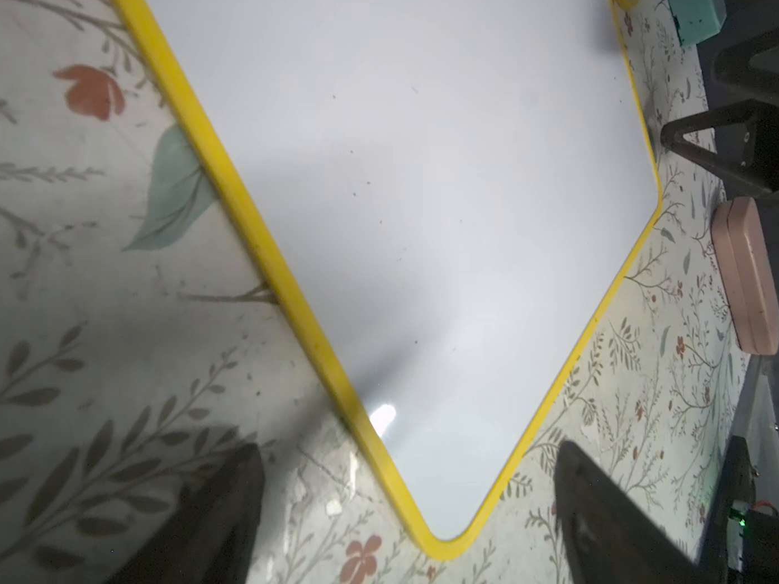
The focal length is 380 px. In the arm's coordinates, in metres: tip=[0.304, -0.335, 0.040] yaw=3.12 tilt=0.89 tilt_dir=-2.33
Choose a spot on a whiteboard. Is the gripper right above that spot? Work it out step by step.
Whiteboard: at (392, 68)
Going straight down, the gripper lands at: (353, 436)
Gap right in the picture ≈ 0.013 m
Gap up in the picture ≈ 0.117 m
Picture right, in the arm's axes = (cos(yaw), sin(yaw)) = (cos(3.12), sin(3.12)) = (-1.000, 0.022)
Picture up, in the arm's axes = (-sin(yaw), cos(yaw)) = (-0.022, -1.000)
Move = gap right × picture right + gap up × picture up = 0.013 × (-1.000, 0.022) + 0.117 × (-0.022, -1.000) = (-0.016, -0.117) m
New position = tip + move = (0.304, -0.335) + (-0.016, -0.117) = (0.288, -0.452) m
Length of the move = √((-0.016)² + (-0.117)²) = 0.118 m
Lined up (within 0.02 m)? 0.118 ≥ 0.02, so no
